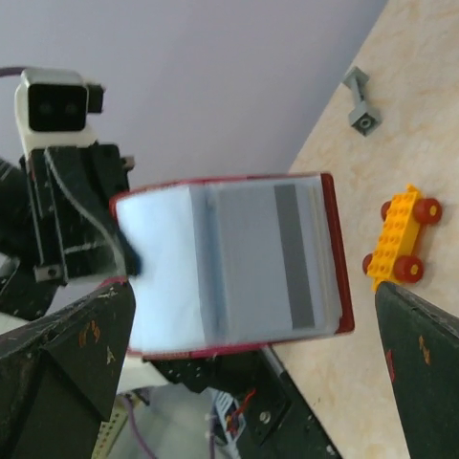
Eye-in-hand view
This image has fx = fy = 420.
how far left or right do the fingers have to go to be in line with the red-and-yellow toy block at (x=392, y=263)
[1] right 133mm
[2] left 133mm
[1]
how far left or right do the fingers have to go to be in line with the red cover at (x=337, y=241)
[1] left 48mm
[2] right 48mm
[2]
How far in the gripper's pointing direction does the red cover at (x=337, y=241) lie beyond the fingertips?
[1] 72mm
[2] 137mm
[1]
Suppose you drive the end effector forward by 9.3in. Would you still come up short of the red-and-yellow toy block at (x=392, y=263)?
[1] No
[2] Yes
[1]
